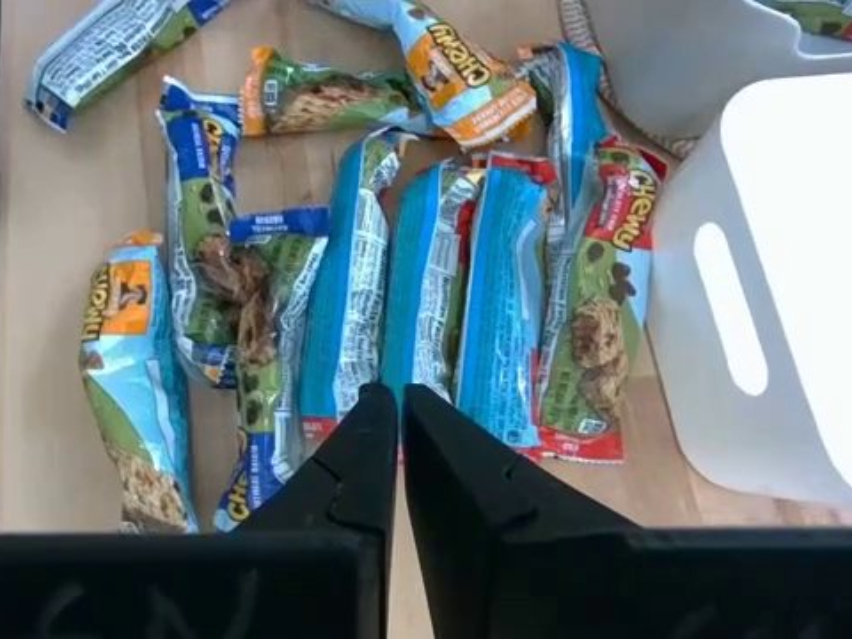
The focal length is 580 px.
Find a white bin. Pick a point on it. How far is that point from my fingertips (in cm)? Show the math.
Where the fingertips would meet: at (412, 414), depth ~ 10.9 cm
White bin: at (787, 320), depth ~ 16.5 cm
Forward = object depth - fingertip depth = 16.5 - 10.9 = 5.6 cm
Right of the fingertips ~ 11.3 cm
Down from the fingertips ~ -1.7 cm
Distance = sqrt(forward**2 + right**2 + down**2) = sqrt(5.6**2 + 11.3**2 + (-1.7)**2) = 12.7 cm
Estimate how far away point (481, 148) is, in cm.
26.0
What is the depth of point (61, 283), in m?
0.243
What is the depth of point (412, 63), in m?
0.249
